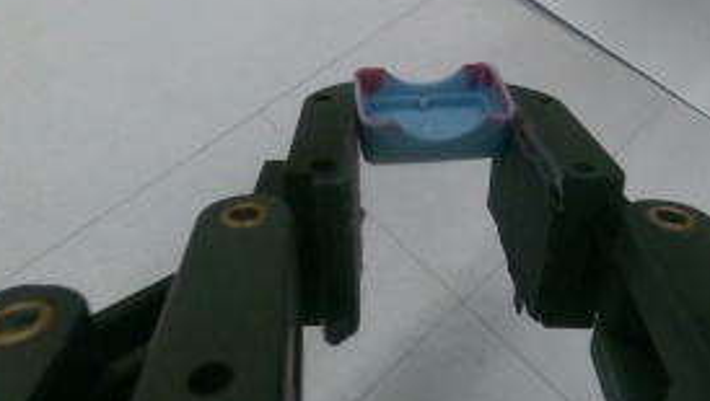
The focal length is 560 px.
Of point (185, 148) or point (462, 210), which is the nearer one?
point (462, 210)

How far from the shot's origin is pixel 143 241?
166 millimetres

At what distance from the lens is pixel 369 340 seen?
14.5 centimetres

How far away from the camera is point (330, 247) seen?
7.9 cm

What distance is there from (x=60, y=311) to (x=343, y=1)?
0.590 ft

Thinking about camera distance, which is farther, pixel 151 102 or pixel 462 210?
pixel 151 102

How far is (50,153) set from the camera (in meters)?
0.187

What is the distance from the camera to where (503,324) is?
14.3 cm

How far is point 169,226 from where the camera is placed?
16.8 centimetres

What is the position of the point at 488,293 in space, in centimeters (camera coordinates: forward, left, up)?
(14.8, -3.6, -2.5)

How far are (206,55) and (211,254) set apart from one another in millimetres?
153

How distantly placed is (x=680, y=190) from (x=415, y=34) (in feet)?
0.337

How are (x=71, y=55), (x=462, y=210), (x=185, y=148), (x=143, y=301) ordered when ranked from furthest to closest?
(x=71, y=55)
(x=185, y=148)
(x=462, y=210)
(x=143, y=301)

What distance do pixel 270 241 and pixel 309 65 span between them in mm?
137

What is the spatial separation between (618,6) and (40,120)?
0.683ft

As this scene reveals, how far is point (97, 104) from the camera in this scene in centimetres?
19.7

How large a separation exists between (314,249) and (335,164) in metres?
0.012

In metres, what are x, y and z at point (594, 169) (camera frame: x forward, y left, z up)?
(0.076, -0.033, 0.004)

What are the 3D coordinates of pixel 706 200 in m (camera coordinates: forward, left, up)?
(0.156, -0.102, 0.000)

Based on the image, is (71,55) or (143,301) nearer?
(143,301)

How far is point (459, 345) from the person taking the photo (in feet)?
0.465

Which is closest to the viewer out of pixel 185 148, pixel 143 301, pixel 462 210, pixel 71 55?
pixel 143 301

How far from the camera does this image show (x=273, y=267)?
67 millimetres
